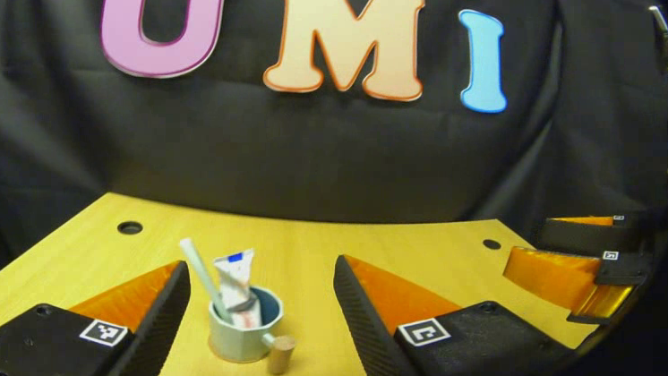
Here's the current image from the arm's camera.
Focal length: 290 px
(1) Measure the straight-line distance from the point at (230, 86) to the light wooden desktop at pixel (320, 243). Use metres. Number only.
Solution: 0.388
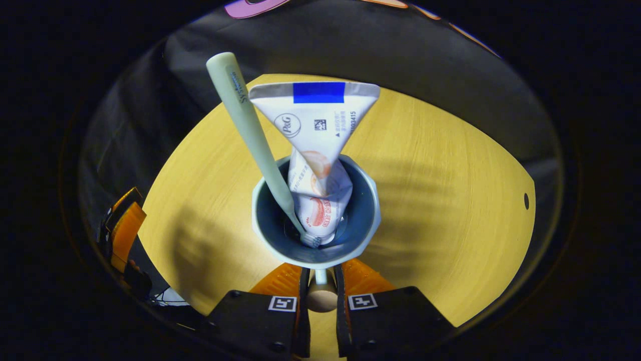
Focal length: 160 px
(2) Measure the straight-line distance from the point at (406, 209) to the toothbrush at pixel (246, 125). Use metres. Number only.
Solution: 0.208
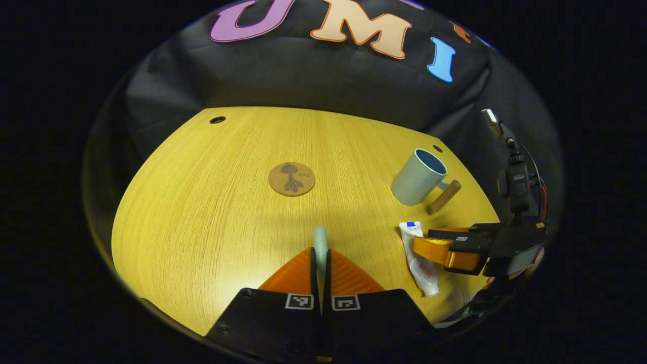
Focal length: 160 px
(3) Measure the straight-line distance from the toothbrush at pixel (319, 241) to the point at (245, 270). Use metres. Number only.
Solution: 0.109
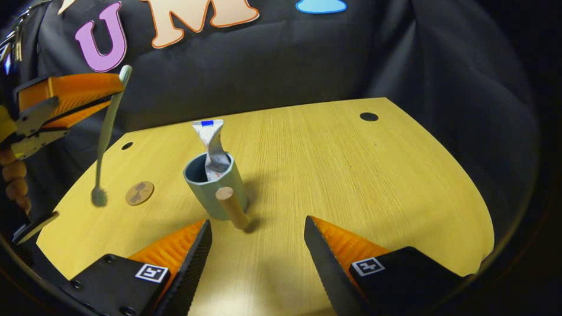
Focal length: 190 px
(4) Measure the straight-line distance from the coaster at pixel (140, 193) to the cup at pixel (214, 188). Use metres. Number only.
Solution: 0.269
